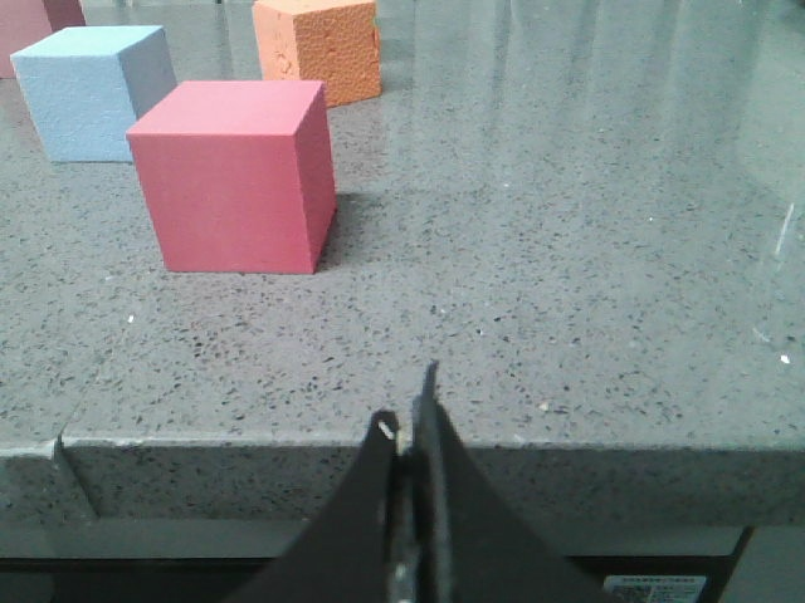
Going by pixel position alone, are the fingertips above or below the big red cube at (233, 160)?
below

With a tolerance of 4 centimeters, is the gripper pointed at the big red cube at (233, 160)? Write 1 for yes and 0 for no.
0

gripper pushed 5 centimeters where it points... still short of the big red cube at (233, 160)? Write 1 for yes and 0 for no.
1

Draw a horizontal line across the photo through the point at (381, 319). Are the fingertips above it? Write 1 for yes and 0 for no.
0

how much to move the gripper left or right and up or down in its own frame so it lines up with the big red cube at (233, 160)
left 6.4 centimeters / up 3.5 centimeters

